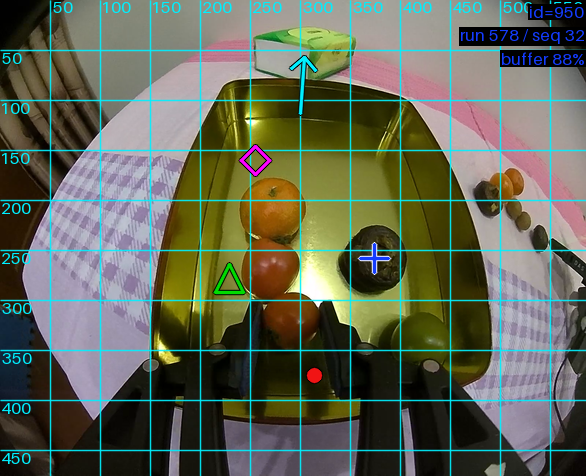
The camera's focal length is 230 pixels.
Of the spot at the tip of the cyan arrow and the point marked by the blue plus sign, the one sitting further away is the spot at the tip of the cyan arrow.
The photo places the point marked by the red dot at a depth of 11.9 centimetres.
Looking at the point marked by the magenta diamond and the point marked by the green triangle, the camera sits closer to the point marked by the green triangle.
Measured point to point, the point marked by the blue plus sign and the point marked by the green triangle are 8.9 centimetres apart.
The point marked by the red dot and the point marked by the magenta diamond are 16.4 centimetres apart.
